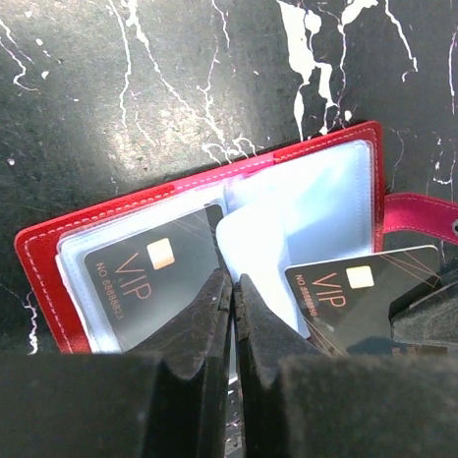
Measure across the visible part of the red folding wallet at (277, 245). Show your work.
Physical size ~ 17.6 cm
Edge pixels: (46, 316), (436, 198)
Size in pixels = sqrt((436 - 46)**2 + (316 - 198)**2) = 407 px
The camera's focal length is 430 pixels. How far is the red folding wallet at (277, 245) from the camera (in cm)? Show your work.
Depth = focal length * physical size / size in pixels = 430 * 17.6 / 407 = 18.6 cm
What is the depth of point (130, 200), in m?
0.15
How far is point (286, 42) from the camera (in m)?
0.16
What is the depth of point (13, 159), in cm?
13.4
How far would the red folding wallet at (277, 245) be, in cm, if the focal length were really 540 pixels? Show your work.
Depth = focal length * physical size / size in pixels = 540 * 17.6 / 407 = 23.4 cm
